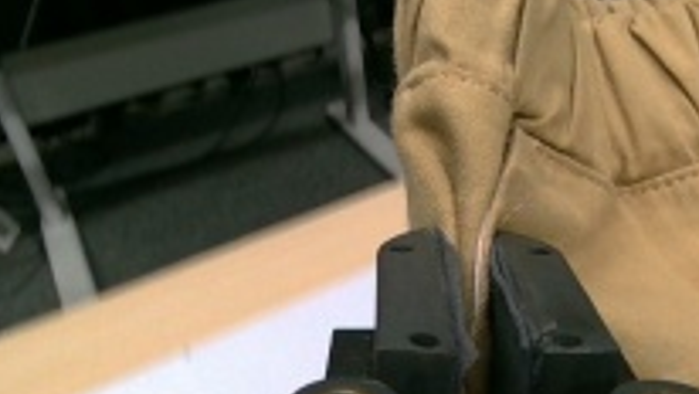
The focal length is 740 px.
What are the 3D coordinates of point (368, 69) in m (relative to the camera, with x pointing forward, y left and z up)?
(1.925, -0.052, 0.318)

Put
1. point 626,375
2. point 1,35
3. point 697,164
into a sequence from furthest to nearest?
point 1,35, point 697,164, point 626,375

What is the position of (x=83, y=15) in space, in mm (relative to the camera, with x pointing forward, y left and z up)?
(1653, 556, 376)

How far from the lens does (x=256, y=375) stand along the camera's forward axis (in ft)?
1.161

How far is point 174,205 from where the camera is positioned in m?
1.702

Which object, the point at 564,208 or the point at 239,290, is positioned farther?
the point at 239,290

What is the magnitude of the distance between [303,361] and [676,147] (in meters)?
0.233

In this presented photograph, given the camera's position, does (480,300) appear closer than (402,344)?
No

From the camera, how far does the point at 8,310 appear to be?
145.6cm

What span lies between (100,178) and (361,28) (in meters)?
0.719

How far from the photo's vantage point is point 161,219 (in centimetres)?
166.3

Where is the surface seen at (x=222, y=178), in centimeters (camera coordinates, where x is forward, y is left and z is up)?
(178.3, 29.5, 3.9)

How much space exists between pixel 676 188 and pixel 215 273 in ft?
1.056

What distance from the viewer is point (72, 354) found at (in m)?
0.394

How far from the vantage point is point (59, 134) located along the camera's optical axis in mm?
1967

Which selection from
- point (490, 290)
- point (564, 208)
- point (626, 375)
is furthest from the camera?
point (564, 208)

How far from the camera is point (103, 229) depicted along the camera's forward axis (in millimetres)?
1650

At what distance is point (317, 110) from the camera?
79.07 inches

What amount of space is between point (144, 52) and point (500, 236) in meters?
1.643

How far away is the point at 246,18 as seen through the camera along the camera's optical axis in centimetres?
174.1

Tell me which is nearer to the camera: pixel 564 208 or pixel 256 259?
pixel 564 208

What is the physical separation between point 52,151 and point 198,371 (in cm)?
175.5
